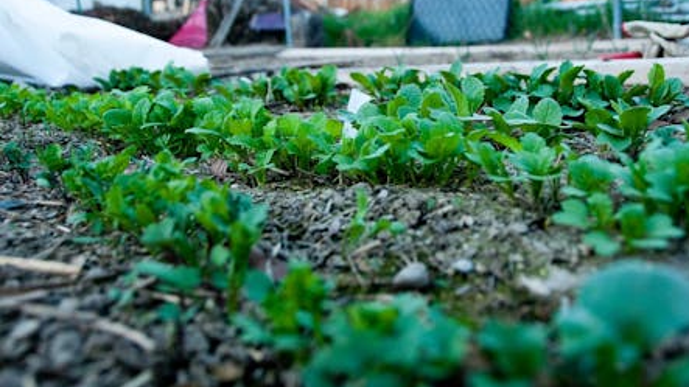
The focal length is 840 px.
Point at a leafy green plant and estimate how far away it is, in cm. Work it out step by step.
Pixel: (605, 213)
Endpoints: (568, 181), (663, 247)
Span in the image = sqrt((663 - 568)**2 + (247 - 181)**2) = 116 px
Real span ~ 6.6 cm
Distance from the camera = focal length * real span / span in the image = 840 * 6.6 / 116 = 47.8 cm
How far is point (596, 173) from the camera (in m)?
0.491
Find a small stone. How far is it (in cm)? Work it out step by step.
Pixel: (549, 283)
Endpoints: (521, 285), (577, 280)
Span in the image = sqrt((577 - 521)**2 + (285 - 280)**2) = 56 px
Real span ~ 3.1 cm
Distance from the camera = focal length * real span / span in the image = 840 * 3.1 / 56 = 46.5 cm
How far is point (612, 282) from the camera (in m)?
0.410
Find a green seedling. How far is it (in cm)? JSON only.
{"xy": [683, 182], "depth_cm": 47.0}
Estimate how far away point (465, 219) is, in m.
0.511
